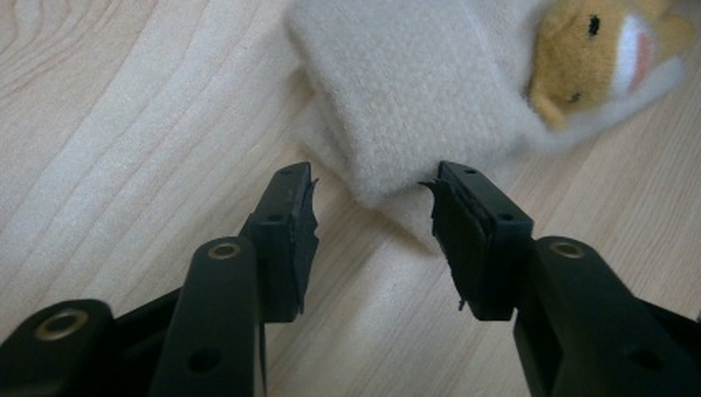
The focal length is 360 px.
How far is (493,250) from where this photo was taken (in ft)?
0.251

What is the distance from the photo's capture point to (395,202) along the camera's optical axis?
0.109 metres

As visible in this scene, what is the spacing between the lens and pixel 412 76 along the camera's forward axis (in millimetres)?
111

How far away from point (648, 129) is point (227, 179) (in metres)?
0.193

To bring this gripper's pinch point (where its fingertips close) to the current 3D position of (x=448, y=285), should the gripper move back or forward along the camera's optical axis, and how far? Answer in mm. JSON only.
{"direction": "forward", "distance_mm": 29}

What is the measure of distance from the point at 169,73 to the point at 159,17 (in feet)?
0.073

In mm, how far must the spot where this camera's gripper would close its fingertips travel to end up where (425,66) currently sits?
41

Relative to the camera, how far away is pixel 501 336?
138 millimetres

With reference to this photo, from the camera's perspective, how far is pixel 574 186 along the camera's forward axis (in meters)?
0.155

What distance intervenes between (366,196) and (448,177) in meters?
0.025

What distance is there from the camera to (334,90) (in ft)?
0.355

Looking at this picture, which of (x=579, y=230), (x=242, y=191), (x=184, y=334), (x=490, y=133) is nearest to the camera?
(x=184, y=334)

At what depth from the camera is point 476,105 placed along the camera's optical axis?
114 mm

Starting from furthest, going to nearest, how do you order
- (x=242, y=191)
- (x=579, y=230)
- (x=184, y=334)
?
(x=579, y=230), (x=242, y=191), (x=184, y=334)

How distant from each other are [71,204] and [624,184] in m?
0.218

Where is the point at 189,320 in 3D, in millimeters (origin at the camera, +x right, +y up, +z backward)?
(-26, -19, -56)

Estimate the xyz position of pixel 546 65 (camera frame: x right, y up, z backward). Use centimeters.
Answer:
(7.3, 5.0, -13.4)

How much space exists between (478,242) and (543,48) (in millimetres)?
94

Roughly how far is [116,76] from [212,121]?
35 mm

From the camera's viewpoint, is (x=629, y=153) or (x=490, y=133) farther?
(x=629, y=153)

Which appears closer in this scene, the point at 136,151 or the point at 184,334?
the point at 184,334

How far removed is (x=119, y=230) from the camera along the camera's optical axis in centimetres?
11.5

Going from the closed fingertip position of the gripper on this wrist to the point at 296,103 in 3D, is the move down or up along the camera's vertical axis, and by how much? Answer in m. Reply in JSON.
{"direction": "up", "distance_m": 0.031}

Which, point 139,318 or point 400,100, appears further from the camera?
point 400,100

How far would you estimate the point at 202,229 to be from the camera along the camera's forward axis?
0.395 ft

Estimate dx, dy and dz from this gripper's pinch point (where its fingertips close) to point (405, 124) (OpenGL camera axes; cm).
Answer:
(1.2, 1.8, -0.4)

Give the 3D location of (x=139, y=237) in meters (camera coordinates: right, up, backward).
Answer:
(-0.069, -0.013, -0.116)
